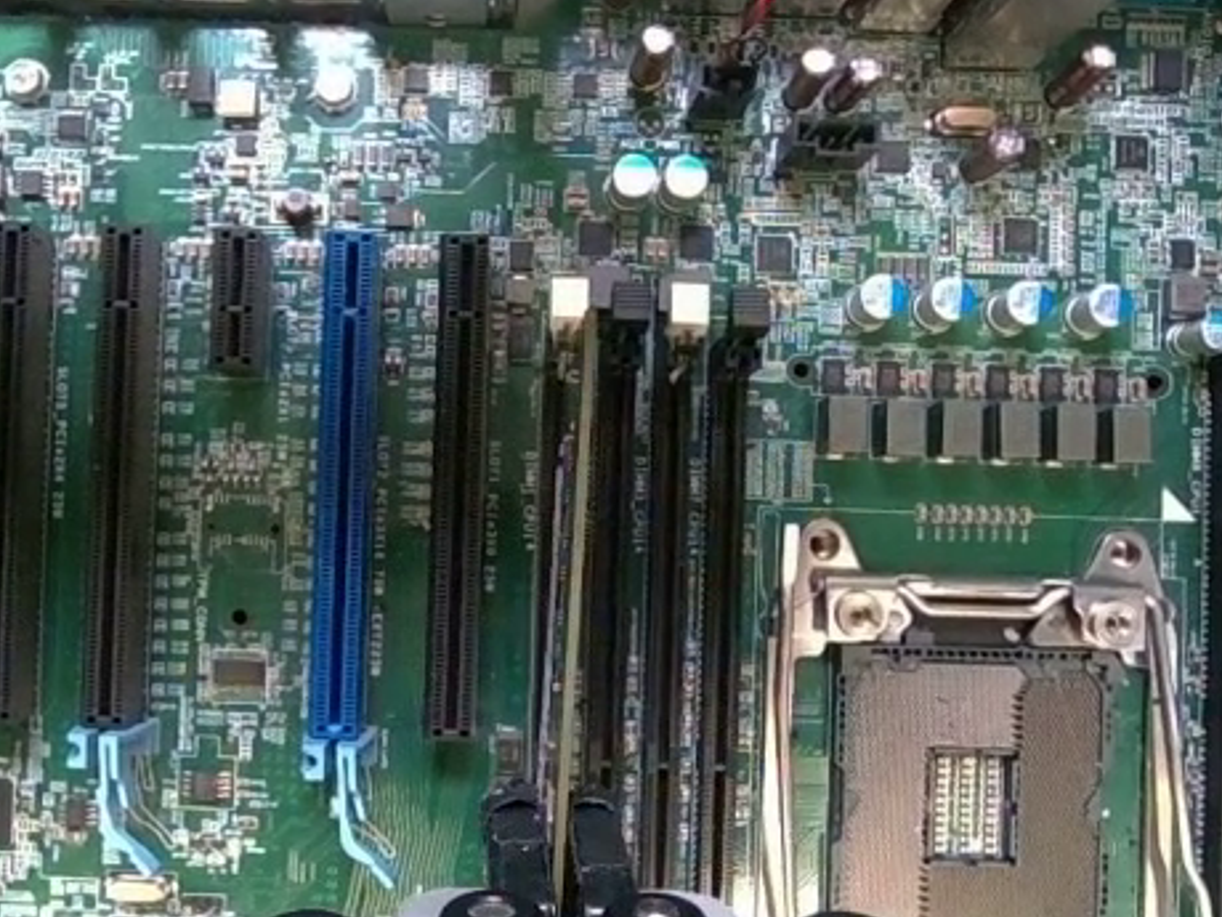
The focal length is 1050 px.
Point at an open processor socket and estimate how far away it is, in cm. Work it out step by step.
Position in the image: (973, 790)
Endpoints: (758, 762), (1182, 780)
Size in the image = √((1182 - 758)² + (780 - 762)²) = 424 px
Physical size ≈ 7.9 cm
Depth = focal length · physical size / size in the image = 1050 · 7.9 / 424 = 19.6 cm
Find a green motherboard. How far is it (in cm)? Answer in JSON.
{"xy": [229, 578], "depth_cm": 19.4}
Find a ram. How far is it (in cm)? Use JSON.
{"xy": [553, 551], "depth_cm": 19.2}
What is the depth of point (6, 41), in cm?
19.6
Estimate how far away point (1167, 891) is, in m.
0.189
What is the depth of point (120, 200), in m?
0.195
